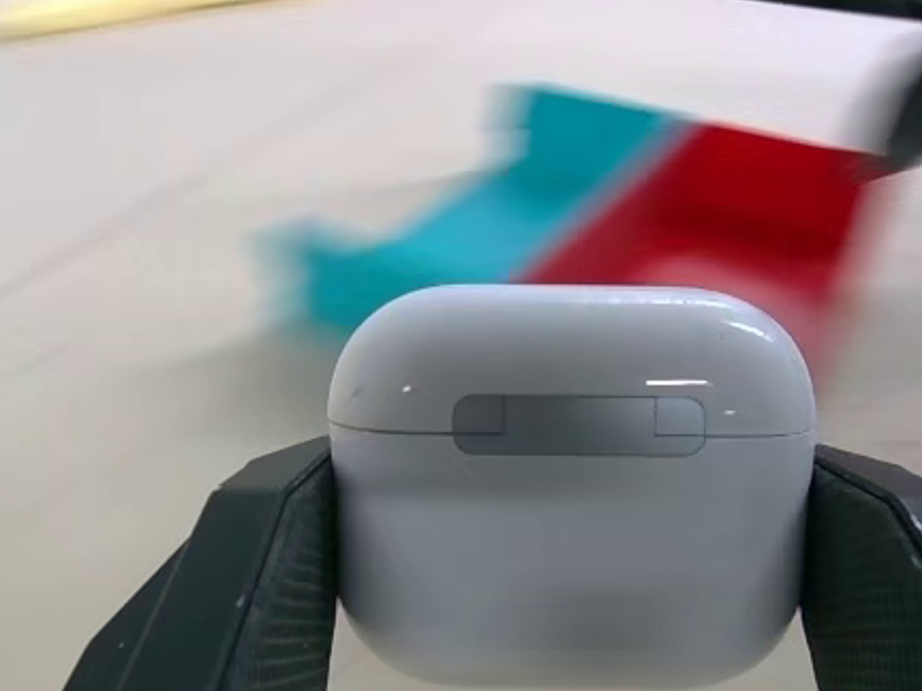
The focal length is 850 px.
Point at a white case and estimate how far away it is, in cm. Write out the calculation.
Location: (567, 480)
Opposite edges: (338, 483), (806, 489)
Span in the image = sqrt((806 - 338)**2 + (489 - 483)**2) = 468 px
Actual span ~ 4.9 cm
Distance from the camera = focal length * actual span / span in the image = 850 * 4.9 / 468 = 8.9 cm
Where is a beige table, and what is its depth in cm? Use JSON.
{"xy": [18, 366], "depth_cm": 25.5}
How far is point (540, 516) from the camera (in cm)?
8.6
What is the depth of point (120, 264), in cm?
30.6
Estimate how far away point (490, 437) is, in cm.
8.5
